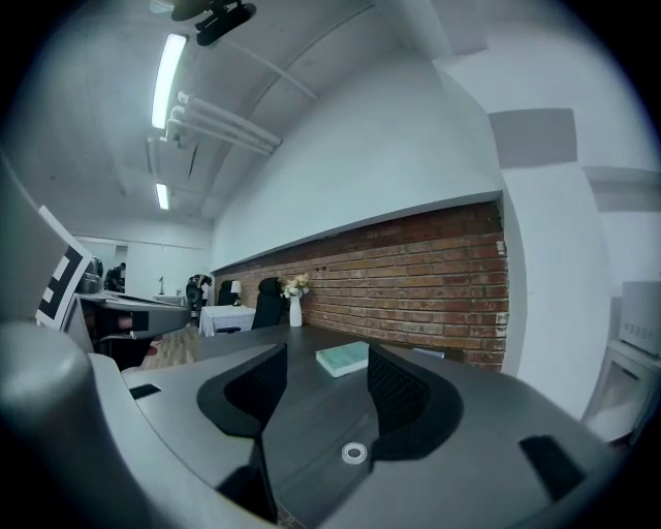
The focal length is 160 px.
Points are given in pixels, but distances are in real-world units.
dist point (337, 166) to point (262, 239): 41.5 inches
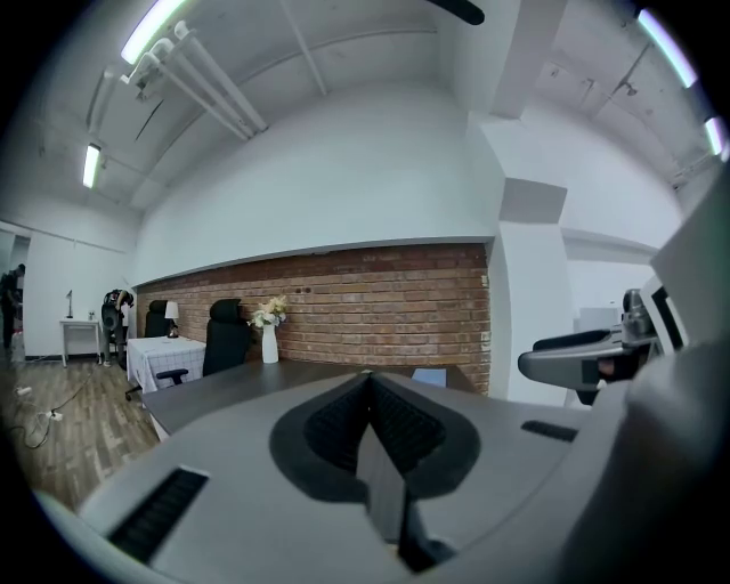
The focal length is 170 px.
dist point (285, 332) to the table at (227, 382): 18.9 inches
